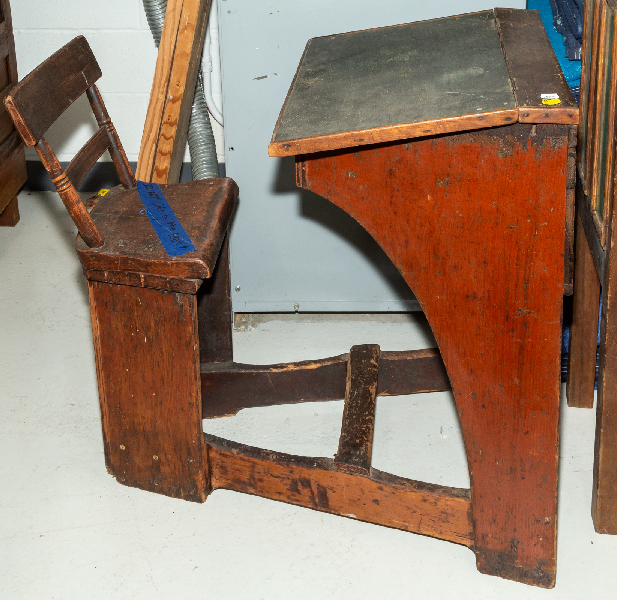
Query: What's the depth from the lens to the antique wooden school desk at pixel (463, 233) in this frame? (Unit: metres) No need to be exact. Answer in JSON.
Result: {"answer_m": 2.0}
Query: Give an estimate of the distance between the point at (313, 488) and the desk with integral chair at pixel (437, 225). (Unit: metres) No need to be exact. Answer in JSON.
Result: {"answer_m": 0.7}
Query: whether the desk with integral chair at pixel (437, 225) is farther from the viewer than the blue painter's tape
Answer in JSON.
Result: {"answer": false}
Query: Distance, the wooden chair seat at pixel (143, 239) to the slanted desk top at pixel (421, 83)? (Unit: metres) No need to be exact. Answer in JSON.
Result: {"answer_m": 0.7}
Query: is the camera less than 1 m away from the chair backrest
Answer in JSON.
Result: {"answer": false}
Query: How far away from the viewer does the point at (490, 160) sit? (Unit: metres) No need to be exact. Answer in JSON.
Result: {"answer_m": 2.0}
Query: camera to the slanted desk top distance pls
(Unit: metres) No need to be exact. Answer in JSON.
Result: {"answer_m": 2.1}
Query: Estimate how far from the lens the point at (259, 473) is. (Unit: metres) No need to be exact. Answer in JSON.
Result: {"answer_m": 2.4}
